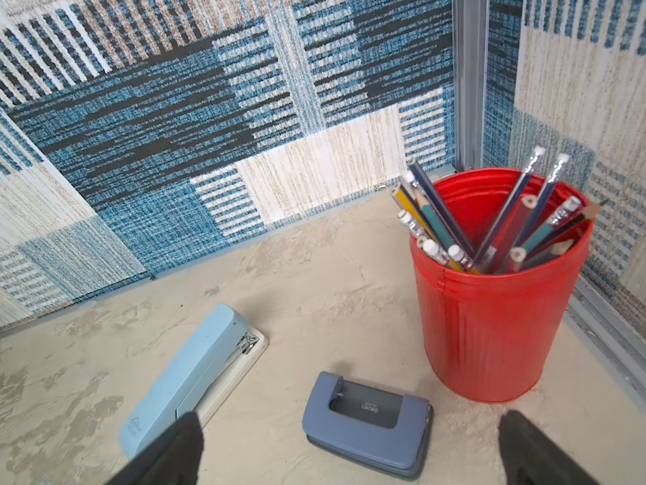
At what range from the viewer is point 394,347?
33.6 centimetres

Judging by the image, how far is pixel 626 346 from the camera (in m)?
0.270

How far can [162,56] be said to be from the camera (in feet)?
1.331

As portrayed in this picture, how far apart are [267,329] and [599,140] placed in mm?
391

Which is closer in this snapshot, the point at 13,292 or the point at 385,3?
the point at 385,3

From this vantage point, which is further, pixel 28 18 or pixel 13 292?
pixel 13 292

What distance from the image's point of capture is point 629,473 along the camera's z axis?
213 mm

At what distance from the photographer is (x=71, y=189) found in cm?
47.8

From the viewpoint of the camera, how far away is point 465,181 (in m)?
0.235

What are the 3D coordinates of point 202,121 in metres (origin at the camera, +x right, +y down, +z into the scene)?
(-0.159, -0.151, 0.451)

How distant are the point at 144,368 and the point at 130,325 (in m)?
0.086

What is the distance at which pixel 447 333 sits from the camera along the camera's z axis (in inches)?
8.91

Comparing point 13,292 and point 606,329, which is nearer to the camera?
point 606,329

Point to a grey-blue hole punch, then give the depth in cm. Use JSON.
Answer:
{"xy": [368, 423], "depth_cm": 27.0}

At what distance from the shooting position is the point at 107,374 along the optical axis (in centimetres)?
42.6

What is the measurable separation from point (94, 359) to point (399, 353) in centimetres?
40.2

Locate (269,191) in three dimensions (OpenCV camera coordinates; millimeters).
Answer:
(-82, -75, 524)

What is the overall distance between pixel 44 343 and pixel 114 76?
14.58 inches
